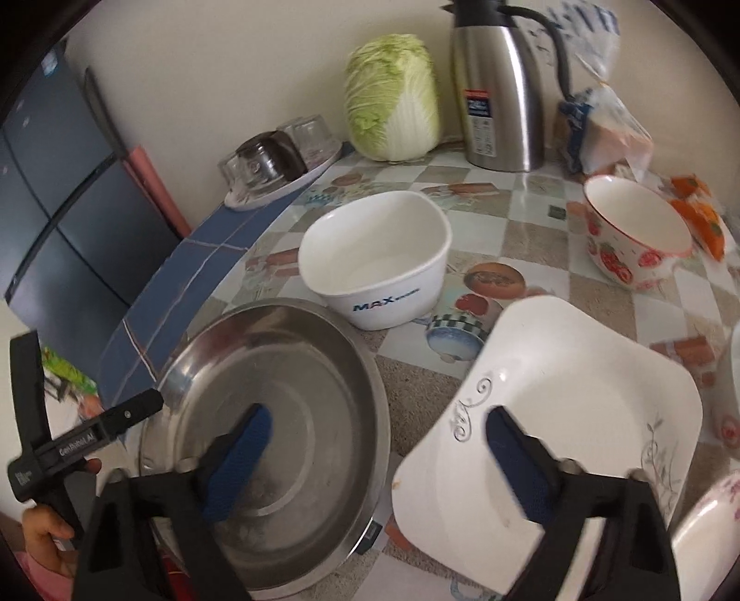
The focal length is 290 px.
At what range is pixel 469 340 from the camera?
0.198 metres

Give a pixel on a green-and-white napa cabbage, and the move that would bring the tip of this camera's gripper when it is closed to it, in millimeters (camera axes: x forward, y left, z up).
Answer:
(393, 97), offset (155, -23, 338)

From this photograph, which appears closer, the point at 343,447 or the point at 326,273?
the point at 343,447

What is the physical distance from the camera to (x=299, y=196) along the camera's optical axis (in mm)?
416

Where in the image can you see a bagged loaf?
[606, 129]

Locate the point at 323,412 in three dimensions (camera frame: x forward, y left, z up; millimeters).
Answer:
(196, 37, -63)

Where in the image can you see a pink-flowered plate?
(707,536)

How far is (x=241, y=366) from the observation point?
0.800ft

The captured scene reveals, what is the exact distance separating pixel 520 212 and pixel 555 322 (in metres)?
0.165

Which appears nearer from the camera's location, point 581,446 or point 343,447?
point 581,446

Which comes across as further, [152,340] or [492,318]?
[152,340]

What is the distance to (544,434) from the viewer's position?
139mm

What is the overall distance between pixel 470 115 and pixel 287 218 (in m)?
0.299

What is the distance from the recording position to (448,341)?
0.203 meters

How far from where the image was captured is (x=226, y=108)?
1.803 ft

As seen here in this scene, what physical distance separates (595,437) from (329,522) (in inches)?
6.89

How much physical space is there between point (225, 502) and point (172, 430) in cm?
20.9

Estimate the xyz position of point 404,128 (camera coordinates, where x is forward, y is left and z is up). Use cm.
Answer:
(32.4, -4.1, 27.3)

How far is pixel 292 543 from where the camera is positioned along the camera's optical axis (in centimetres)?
14.2

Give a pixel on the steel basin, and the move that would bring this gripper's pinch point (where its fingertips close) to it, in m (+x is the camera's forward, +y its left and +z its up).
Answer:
(296, 397), offset (0.080, 0.062, -0.019)

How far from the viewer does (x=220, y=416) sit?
21.7 centimetres
